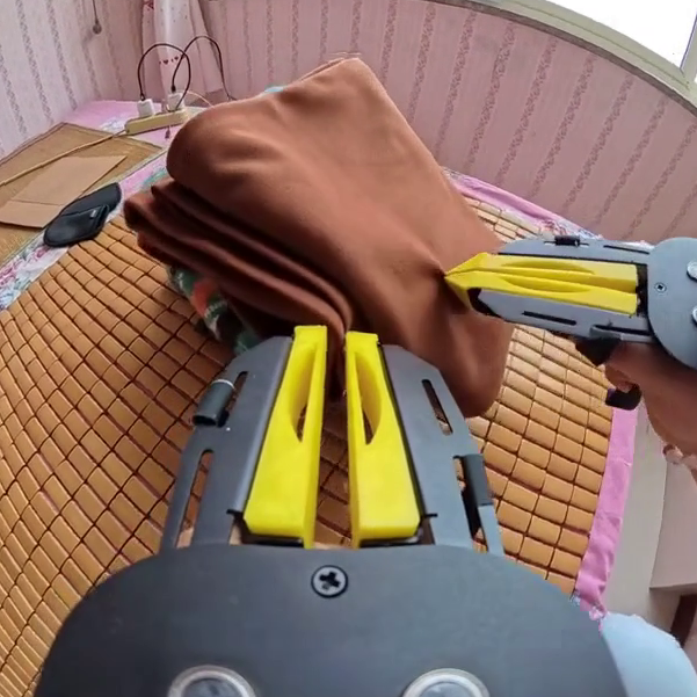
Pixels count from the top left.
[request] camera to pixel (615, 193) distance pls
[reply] 78.9 cm.
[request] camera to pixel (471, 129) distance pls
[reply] 91.4 cm.
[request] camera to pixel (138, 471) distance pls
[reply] 27.9 cm.
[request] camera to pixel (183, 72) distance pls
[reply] 100.8 cm.
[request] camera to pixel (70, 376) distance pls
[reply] 32.0 cm.
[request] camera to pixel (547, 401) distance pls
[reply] 34.9 cm.
